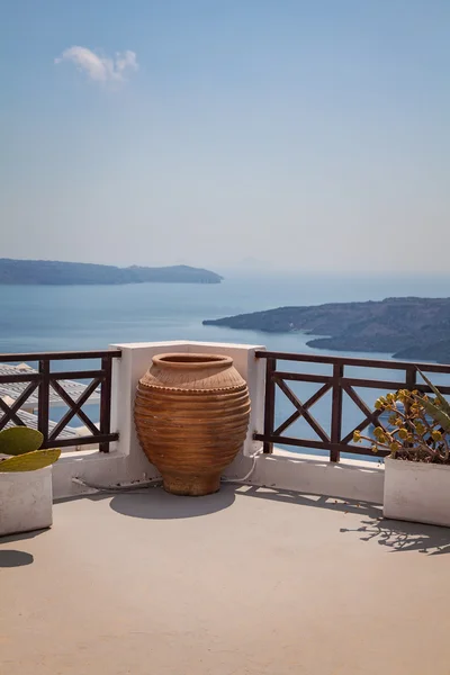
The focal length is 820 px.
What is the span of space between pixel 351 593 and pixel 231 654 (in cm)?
83

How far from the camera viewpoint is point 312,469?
17.5 ft

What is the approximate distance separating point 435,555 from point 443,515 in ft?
1.66

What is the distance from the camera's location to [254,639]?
123 inches

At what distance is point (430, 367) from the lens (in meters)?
4.95

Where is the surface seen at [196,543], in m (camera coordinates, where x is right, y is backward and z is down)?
(-0.15, -4.26, 1.07)

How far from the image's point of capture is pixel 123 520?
4.64 meters

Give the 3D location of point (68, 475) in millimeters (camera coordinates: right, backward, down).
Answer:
(-978, -5133, 859)

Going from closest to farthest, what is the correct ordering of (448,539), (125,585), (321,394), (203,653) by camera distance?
(203,653), (125,585), (448,539), (321,394)

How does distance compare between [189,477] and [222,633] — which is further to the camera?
[189,477]

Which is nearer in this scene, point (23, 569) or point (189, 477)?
point (23, 569)

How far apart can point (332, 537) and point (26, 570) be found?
1.62m

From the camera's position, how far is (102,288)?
15.5m

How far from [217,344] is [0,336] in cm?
921

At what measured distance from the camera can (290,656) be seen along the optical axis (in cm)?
298

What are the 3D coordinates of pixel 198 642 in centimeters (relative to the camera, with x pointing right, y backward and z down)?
(-10, -309, 115)

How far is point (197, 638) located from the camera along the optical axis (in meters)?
3.13

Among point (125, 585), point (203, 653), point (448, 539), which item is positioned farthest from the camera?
point (448, 539)

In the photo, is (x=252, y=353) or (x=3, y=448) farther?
(x=252, y=353)

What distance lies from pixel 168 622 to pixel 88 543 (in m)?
1.06

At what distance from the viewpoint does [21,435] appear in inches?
175

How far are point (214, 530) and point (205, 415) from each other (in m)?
0.75

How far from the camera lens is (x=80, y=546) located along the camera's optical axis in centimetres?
417
